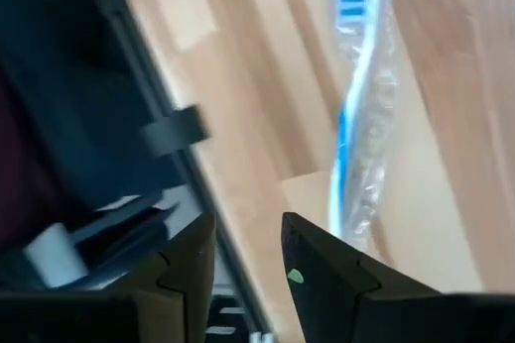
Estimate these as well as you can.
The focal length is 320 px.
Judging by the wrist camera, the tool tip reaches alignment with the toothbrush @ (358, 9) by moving up.
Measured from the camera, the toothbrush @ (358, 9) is 0.151 metres away.
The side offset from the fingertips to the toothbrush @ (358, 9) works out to 0.055 metres to the right.
